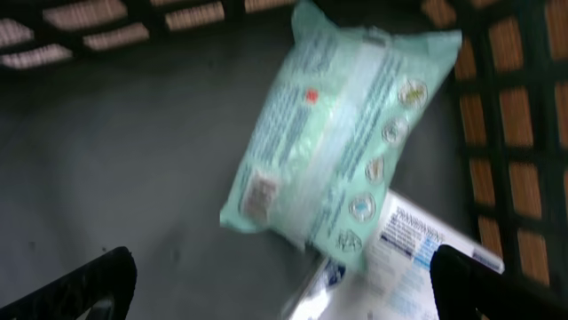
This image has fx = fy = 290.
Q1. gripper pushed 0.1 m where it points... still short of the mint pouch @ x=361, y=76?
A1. No.

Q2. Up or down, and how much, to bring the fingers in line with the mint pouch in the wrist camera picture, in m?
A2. Nudge it 0.049 m up.

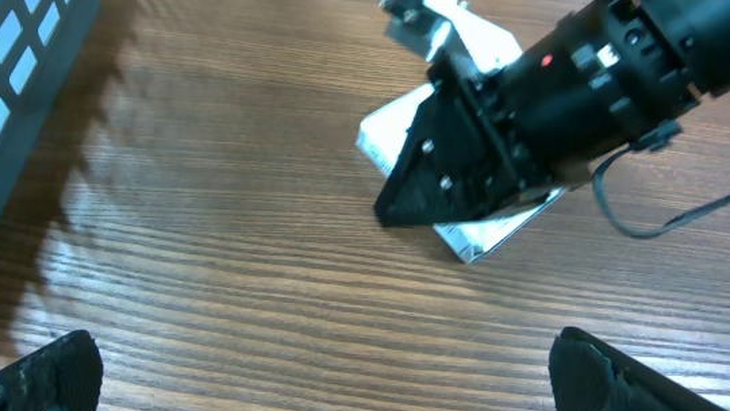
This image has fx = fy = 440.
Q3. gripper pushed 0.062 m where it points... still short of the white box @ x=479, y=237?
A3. Yes.

